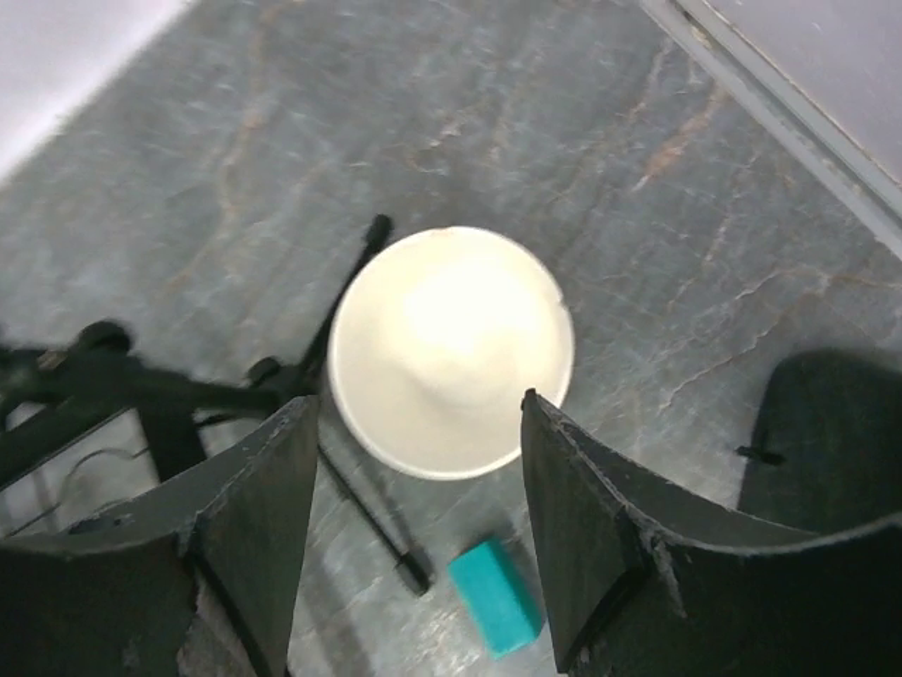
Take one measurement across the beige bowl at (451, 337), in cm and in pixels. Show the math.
Real size ≈ 12.5 cm
Edge pixels: (369, 451), (528, 252)
Size in the image = √((528 - 369)² + (451 - 252)²) = 255 px
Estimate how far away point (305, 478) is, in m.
0.130
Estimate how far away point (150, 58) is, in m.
0.460
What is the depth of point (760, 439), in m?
0.283
